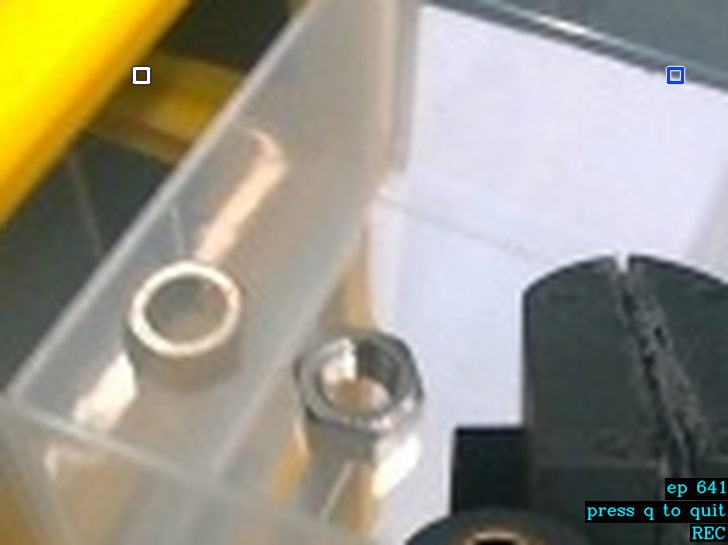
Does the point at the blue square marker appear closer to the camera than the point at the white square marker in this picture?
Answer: yes
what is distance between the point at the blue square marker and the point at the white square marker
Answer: 118 millimeters
